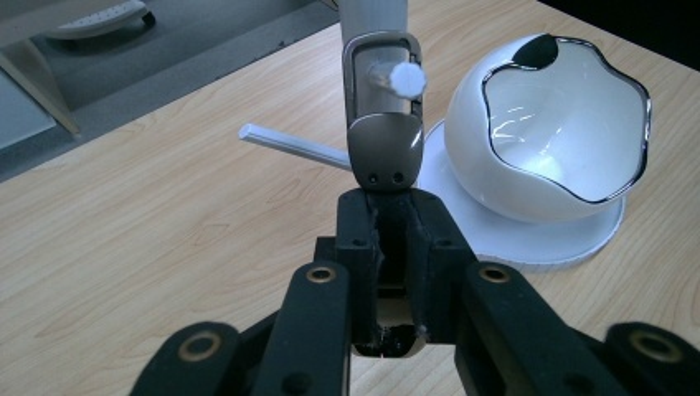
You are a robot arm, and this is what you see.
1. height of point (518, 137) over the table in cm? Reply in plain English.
Measured up from the table, point (518, 137) is at 3.1 cm.
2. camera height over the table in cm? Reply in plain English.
The lens's height over the table is 26.0 cm.
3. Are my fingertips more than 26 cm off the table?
nope
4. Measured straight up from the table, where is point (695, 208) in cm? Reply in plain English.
Relative to the table, the height of point (695, 208) is 0.0 cm.
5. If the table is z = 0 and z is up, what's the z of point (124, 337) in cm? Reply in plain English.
Measured up from the table, point (124, 337) is at 0.0 cm.
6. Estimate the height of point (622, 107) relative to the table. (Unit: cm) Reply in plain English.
Point (622, 107) is 7.6 cm above the table.
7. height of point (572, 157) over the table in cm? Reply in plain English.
Measured up from the table, point (572, 157) is at 3.2 cm.
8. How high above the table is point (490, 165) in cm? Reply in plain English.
Measured up from the table, point (490, 165) is at 8.3 cm.
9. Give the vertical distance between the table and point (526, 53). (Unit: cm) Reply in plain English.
Point (526, 53) is 11.7 cm above the table.
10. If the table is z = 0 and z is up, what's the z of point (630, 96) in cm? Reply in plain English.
Relative to the table, the height of point (630, 96) is 8.3 cm.
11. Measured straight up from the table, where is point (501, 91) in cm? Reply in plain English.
Measured up from the table, point (501, 91) is at 7.0 cm.
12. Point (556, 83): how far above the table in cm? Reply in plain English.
Relative to the table, the height of point (556, 83) is 7.3 cm.
